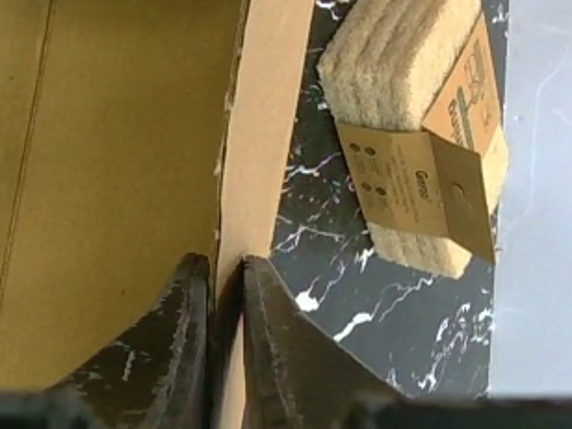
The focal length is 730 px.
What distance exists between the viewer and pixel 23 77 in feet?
0.666

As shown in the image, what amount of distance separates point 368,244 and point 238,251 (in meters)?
0.300

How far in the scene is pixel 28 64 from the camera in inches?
8.01

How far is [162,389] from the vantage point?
0.082 metres

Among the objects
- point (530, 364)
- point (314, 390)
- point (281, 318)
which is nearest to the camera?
point (314, 390)

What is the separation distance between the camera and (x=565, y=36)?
60.3 cm

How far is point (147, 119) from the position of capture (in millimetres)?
200

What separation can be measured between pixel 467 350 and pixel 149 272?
19.48 inches

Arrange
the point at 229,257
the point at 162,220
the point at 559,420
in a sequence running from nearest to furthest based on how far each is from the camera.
the point at 559,420
the point at 229,257
the point at 162,220

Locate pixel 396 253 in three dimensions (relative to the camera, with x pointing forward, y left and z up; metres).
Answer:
(0.432, -0.064, -0.022)

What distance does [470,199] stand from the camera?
1.148ft

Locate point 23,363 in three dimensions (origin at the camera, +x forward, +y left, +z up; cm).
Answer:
(20.8, 7.6, -4.3)

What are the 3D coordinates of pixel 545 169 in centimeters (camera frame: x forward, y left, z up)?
(64.3, -22.3, 3.9)

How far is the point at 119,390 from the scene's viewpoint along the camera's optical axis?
0.080 meters

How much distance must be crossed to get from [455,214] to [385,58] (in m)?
0.087

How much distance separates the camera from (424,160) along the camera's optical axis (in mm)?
357

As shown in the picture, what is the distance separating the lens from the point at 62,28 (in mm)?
205

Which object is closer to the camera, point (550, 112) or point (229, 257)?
point (229, 257)

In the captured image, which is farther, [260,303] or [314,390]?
[260,303]

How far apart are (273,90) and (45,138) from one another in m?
0.087

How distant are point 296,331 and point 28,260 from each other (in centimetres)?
13.1

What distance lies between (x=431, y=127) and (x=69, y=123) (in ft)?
0.665

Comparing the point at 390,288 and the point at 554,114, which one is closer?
the point at 390,288
